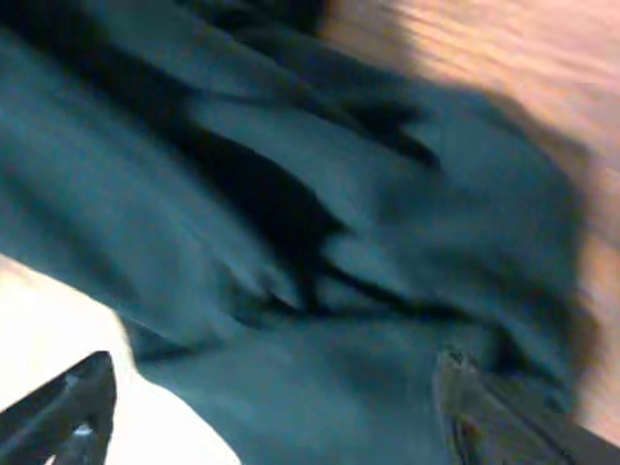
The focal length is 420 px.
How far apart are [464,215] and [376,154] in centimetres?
4.4

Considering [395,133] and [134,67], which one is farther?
[134,67]

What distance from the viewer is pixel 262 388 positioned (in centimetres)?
19.8

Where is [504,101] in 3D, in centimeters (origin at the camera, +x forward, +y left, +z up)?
(19.0, -8.4, 5.7)

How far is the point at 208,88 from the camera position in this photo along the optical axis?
0.205 metres

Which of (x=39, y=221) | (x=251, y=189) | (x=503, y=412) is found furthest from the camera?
(x=39, y=221)

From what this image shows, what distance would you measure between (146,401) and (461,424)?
0.694 feet

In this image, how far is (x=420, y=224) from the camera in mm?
181

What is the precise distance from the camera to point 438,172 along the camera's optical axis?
0.181 meters

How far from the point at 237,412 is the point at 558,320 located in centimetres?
14.6

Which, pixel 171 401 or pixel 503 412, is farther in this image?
pixel 171 401

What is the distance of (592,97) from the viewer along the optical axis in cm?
17.6

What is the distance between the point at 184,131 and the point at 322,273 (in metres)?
0.101

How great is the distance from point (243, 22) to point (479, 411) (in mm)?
215

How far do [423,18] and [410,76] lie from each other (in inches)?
1.21

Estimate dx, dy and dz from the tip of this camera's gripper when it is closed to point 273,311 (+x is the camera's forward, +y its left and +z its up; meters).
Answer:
(0.104, 0.009, -0.003)

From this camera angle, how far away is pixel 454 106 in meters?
0.183

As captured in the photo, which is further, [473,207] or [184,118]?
[184,118]

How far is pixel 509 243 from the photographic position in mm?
172

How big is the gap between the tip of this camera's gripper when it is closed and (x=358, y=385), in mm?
97

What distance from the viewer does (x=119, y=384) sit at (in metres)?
0.254

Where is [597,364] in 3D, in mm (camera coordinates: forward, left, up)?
(161, -103, -48)

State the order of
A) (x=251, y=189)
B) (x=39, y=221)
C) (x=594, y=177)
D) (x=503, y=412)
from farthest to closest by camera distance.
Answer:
(x=39, y=221), (x=251, y=189), (x=594, y=177), (x=503, y=412)

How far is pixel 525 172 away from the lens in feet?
0.562

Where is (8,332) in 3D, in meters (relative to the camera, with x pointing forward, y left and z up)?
(0.313, 0.242, -0.080)

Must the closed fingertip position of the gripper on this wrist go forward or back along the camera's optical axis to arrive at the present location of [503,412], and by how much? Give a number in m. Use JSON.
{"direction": "back", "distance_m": 0.022}

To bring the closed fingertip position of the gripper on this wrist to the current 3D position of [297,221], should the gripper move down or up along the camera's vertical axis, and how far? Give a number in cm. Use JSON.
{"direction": "up", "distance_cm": 4.0}
